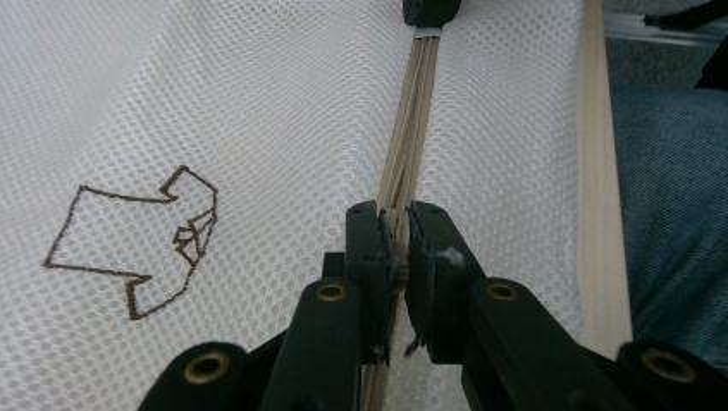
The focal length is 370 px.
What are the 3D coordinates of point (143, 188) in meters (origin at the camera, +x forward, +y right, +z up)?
(0.159, -0.095, 0.007)

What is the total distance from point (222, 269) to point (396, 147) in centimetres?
8.7

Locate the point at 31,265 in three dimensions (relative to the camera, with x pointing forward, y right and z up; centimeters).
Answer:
(14.5, -13.0, -2.4)

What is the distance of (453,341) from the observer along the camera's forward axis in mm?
76

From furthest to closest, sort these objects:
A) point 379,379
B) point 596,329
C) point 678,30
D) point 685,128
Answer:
point 678,30, point 685,128, point 596,329, point 379,379

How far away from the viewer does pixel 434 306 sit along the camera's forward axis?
0.075m

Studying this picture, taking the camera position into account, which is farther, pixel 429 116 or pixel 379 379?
pixel 429 116

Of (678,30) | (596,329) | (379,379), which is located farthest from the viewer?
(678,30)

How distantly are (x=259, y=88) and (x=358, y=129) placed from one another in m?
0.056

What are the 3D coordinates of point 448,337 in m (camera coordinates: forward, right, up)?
(0.076, 0.017, -0.027)

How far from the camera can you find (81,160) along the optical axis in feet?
0.535

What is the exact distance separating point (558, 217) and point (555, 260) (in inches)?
0.67

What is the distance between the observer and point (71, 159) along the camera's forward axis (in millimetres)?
168

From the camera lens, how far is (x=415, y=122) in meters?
0.165

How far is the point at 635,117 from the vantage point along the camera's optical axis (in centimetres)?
20.5

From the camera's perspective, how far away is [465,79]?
17.2 cm

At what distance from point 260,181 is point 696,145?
0.722ft

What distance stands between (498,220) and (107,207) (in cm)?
16.0

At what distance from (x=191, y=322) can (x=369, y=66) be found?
0.450 feet

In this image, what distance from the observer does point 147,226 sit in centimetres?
15.2

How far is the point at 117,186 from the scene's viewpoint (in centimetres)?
15.9

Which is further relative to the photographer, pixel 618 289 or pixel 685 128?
pixel 685 128
